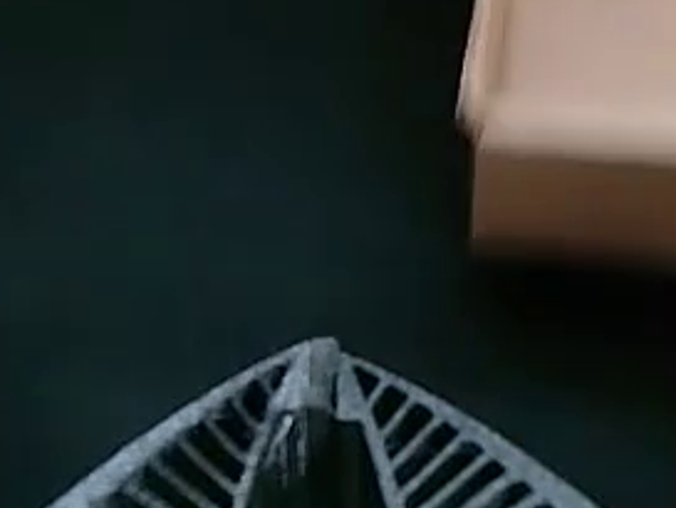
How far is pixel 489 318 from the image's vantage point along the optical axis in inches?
9.62

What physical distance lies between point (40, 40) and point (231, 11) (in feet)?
0.166

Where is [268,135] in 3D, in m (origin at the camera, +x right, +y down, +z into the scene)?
(-0.017, -0.030, 0.280)

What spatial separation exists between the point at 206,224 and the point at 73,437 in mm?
58

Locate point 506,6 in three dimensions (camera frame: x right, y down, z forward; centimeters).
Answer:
(4.5, -6.6, 29.4)

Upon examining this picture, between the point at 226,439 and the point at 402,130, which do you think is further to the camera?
the point at 402,130

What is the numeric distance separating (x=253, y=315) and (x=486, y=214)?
56 millimetres

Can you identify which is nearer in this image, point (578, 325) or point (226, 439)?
point (226, 439)

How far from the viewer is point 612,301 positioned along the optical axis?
0.245 m

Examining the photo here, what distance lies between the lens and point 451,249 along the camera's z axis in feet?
0.841

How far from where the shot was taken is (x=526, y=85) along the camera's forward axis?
0.935ft

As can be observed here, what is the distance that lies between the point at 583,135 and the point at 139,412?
107 mm

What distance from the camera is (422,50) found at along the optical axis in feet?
0.968

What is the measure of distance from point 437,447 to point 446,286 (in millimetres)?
141

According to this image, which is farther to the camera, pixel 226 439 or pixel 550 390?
pixel 550 390

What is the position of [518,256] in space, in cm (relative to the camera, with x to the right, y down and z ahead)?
(4.1, 0.1, 25.3)

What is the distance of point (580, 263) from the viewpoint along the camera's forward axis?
0.250 m

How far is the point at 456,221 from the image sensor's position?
26.1cm

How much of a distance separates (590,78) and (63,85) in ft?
0.448

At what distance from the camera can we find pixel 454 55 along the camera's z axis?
0.293 m

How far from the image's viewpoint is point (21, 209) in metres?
0.270
